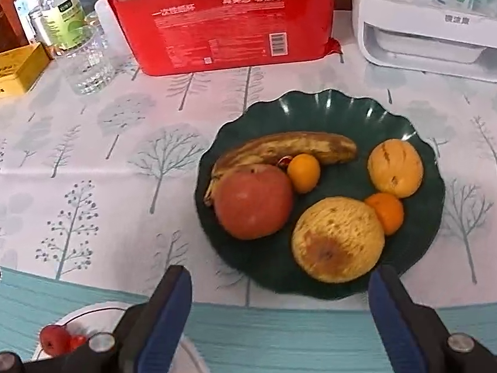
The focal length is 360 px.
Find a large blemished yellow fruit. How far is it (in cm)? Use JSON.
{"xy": [338, 240], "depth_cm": 24.9}
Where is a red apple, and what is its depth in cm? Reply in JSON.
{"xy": [254, 202], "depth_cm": 28.7}
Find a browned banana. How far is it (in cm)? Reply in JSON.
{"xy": [285, 149], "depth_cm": 34.2}
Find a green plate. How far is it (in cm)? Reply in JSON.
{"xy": [341, 187], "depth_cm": 34.4}
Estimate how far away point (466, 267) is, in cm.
29.1
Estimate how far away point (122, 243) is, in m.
0.331
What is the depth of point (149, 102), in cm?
45.6
